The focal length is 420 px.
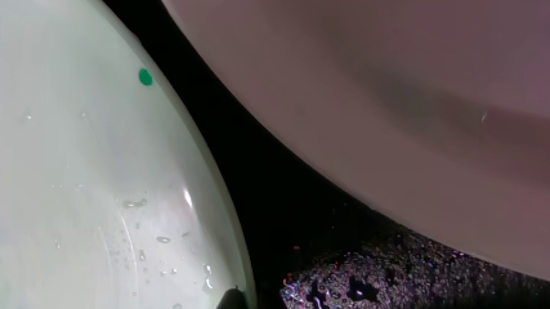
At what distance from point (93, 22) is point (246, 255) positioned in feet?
0.194

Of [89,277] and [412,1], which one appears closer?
[412,1]

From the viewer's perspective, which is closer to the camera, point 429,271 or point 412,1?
point 412,1

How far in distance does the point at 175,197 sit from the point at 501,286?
75 millimetres

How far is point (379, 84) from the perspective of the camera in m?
0.077

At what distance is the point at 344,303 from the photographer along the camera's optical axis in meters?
0.100

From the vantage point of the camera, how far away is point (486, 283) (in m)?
0.095

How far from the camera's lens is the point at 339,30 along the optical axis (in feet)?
0.248

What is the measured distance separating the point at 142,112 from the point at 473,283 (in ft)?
0.270

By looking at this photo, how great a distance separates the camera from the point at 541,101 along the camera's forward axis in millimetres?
77

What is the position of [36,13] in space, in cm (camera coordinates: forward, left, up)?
(8.6, 5.0, 3.0)

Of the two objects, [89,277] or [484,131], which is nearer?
[484,131]

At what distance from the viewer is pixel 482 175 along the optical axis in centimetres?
7.6

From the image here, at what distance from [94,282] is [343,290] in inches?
2.45

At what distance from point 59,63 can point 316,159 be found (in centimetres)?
5.9

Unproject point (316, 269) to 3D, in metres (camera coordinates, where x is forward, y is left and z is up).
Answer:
(0.099, -0.010, -0.027)

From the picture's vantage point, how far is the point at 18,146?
0.096 metres

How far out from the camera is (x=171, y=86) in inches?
3.45

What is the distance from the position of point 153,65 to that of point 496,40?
64 mm

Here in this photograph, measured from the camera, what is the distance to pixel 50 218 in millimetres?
99

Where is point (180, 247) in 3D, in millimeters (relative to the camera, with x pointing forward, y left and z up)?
(95, 22, -22)
